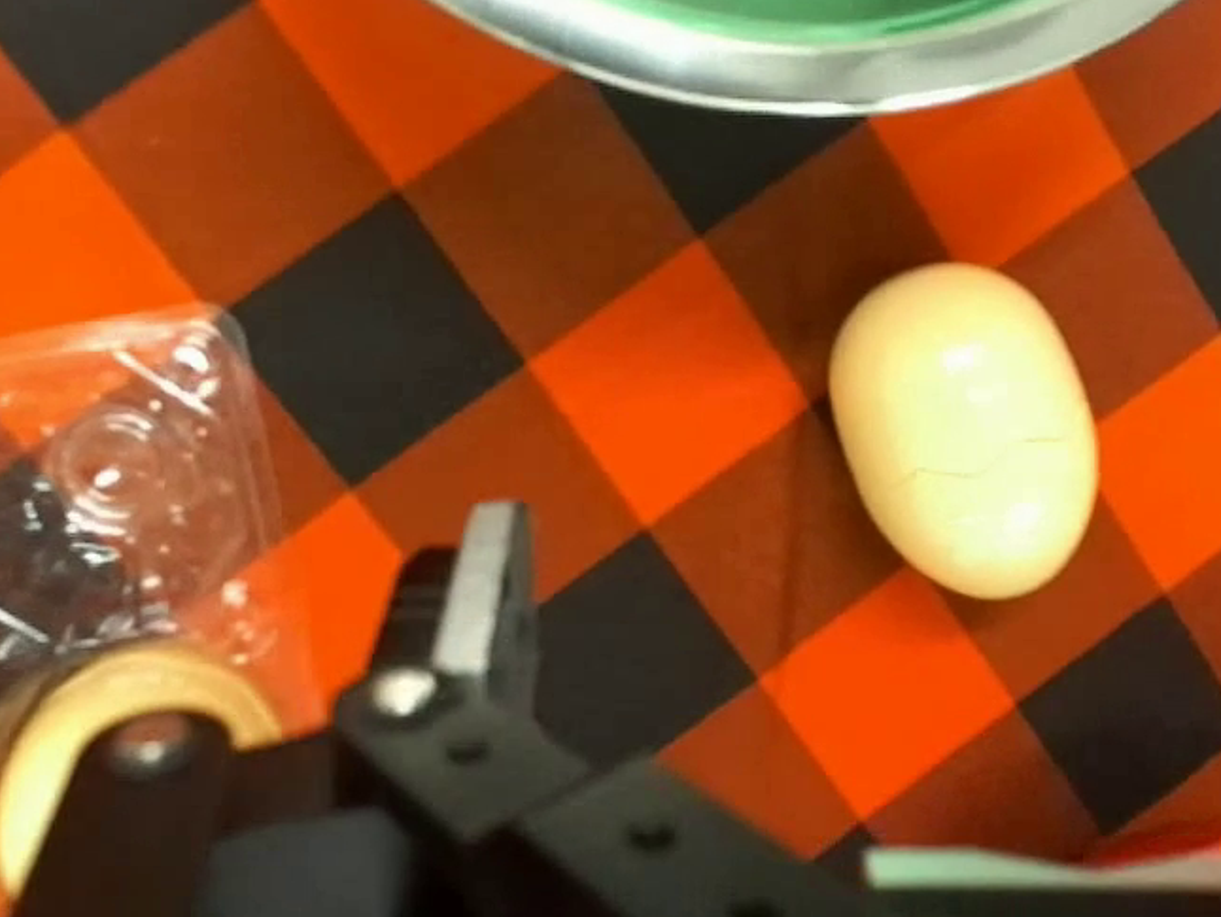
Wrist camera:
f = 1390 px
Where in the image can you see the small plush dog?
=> small plush dog not visible
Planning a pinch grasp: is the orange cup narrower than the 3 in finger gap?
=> not in view
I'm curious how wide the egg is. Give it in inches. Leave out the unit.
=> 1.7
